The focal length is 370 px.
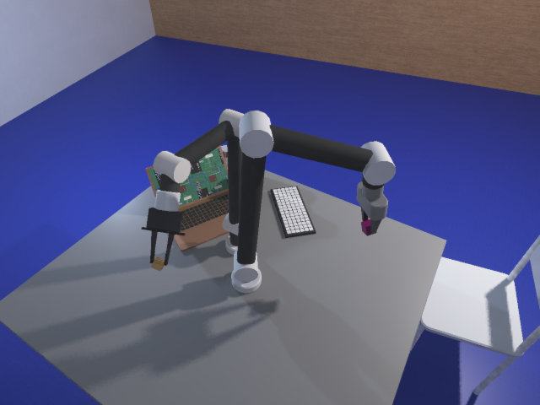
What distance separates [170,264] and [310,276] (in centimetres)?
53.4

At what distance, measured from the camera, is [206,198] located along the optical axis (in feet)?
5.483

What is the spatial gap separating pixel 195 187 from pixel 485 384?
5.418ft

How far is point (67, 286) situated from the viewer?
1335mm

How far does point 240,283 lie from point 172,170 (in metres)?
0.516

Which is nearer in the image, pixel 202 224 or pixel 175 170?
pixel 175 170

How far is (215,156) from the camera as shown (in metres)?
1.658

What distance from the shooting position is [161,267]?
1044mm

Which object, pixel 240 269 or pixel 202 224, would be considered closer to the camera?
pixel 240 269

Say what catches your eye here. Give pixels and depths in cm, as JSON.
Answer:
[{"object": "keyboard", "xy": [292, 212], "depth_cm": 160.9}]

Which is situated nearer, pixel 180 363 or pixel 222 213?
pixel 180 363

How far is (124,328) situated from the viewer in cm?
122.0

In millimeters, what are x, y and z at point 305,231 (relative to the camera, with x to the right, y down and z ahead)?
(146, 121, 1531)

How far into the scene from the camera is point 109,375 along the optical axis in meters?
1.110

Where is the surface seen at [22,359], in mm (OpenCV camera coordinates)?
(-1300, 821, 1931)

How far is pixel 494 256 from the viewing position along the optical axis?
8.135 feet

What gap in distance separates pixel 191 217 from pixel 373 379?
93.2cm

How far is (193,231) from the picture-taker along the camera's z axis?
1.524 m
